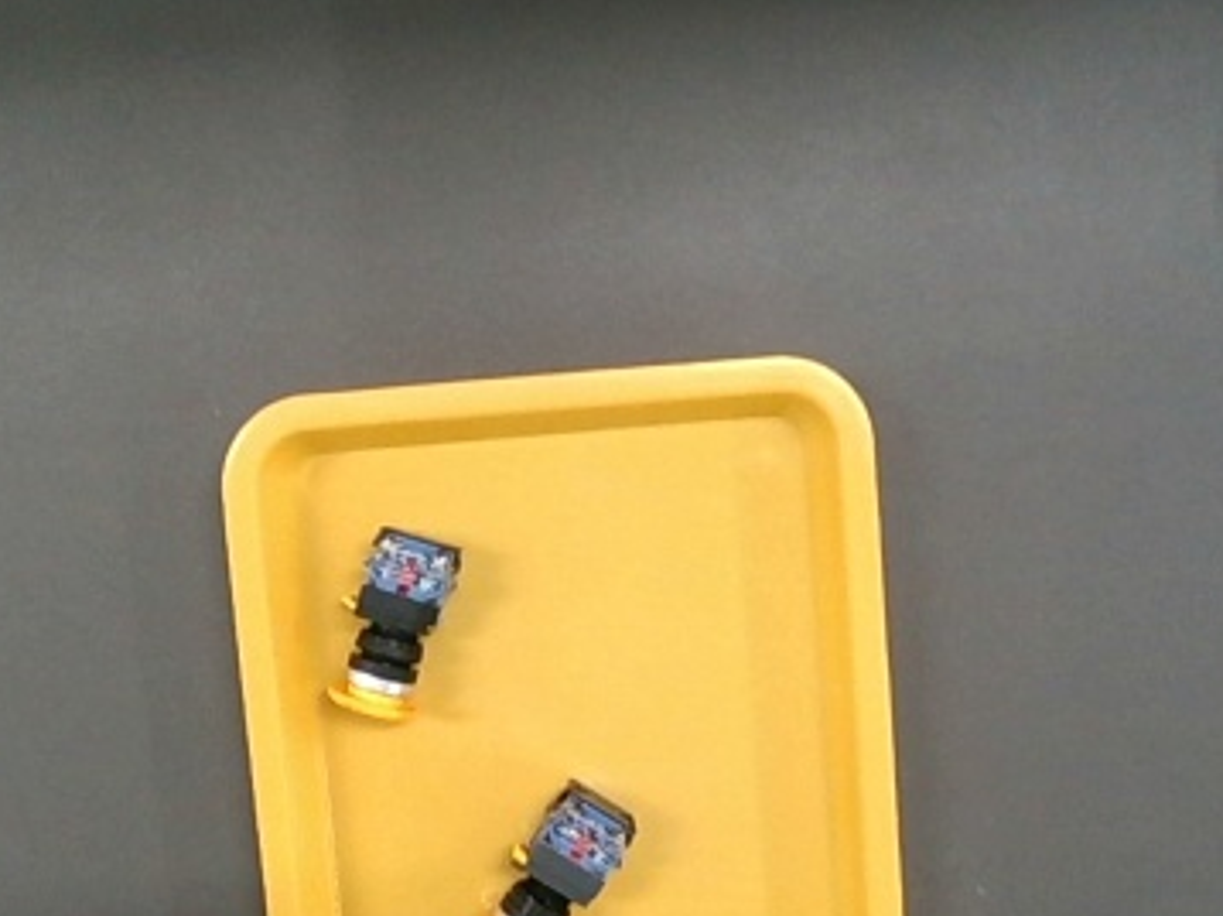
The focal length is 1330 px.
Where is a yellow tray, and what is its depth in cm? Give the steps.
Position in the image: (664, 630)
Endpoints: (257, 794), (891, 744)
Span in pixels = √((891 − 257)² + (794 − 744)²) = 636 px
Actual span ≈ 26.4 cm
Distance from the camera = focal length × actual span ÷ span in pixels = 1330 × 26.4 ÷ 636 = 55.2 cm
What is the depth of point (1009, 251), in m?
0.559
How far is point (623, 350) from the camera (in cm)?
56.6
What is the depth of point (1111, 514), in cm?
56.8
